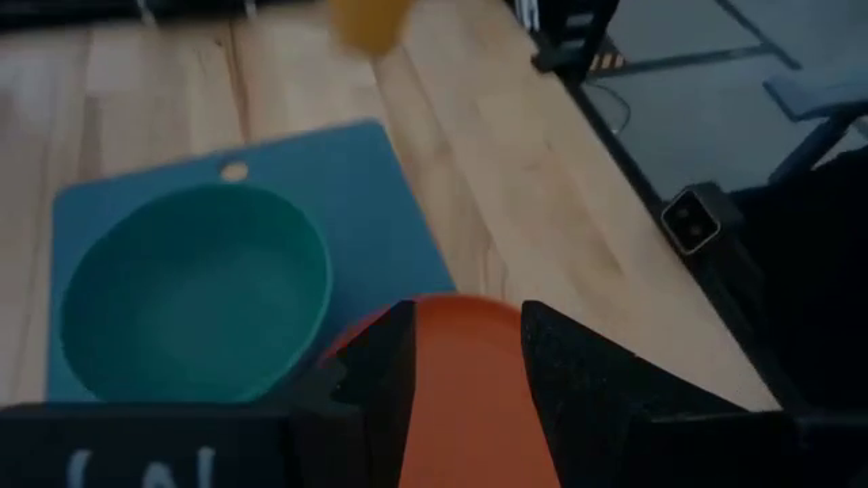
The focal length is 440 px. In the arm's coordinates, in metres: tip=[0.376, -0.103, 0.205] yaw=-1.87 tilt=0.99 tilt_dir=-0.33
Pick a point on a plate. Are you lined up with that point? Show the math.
Plate: at (468, 408)
Where the gripper would land if lowered vertically: (440, 467)
Error right in the image ≈ 0.019 m
Error up in the image ≈ 0.035 m
Image right, in the arm's axes = (cos(yaw), sin(yaw)) = (cos(-1.87), sin(-1.87)) = (-0.295, -0.956)
Image up, in the arm's axes = (-sin(yaw), cos(yaw)) = (0.956, -0.295)
Move = error right × image right + error up × image up = 0.019 × (-0.295, -0.956) + 0.035 × (0.956, -0.295) = (0.028, -0.028) m
Goal = tip + move = (0.376, -0.103) + (0.028, -0.028) = (0.404, -0.131) m
Length of the move = √(0.028² + (-0.028)²) = 0.040 m
Lined up (within 0.02 m)? 0.040 ≥ 0.02, so no
